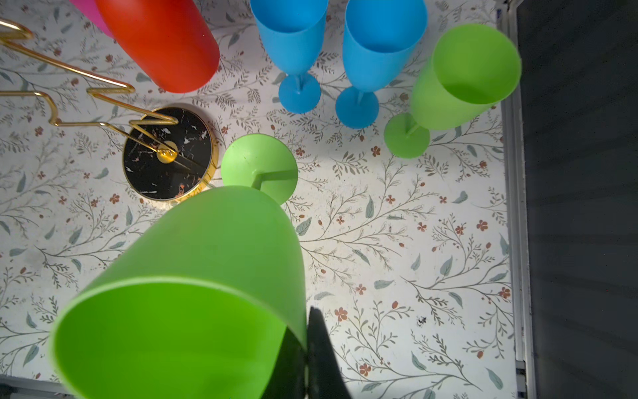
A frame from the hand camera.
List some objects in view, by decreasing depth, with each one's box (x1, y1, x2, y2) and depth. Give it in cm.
1. gold metal cup holder: [0, 18, 218, 201]; 36.9 cm
2. blue plastic goblet: [336, 0, 428, 129]; 28.3 cm
3. blue plastic goblet: [251, 0, 328, 113]; 24.9 cm

